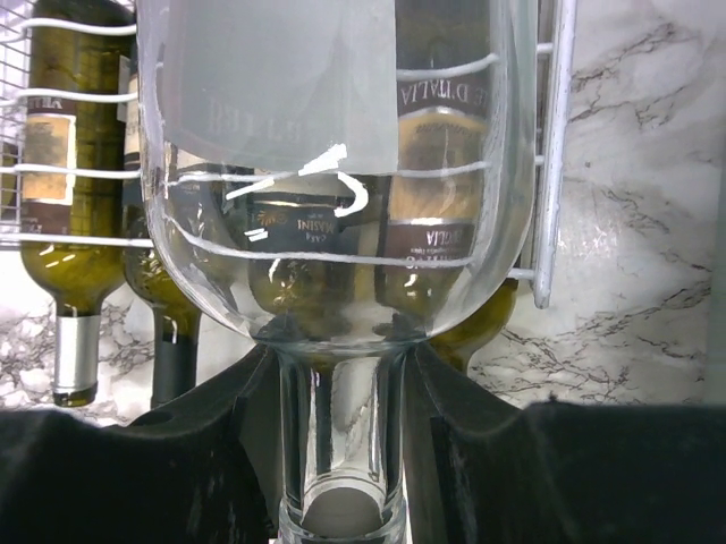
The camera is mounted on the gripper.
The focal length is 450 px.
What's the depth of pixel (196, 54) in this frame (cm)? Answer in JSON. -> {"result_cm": 9.6}
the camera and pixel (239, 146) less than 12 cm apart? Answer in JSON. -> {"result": true}
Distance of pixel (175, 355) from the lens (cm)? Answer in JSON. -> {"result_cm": 29.4}
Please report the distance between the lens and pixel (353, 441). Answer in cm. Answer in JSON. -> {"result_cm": 12.1}
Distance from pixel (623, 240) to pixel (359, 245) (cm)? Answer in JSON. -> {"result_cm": 22.1}
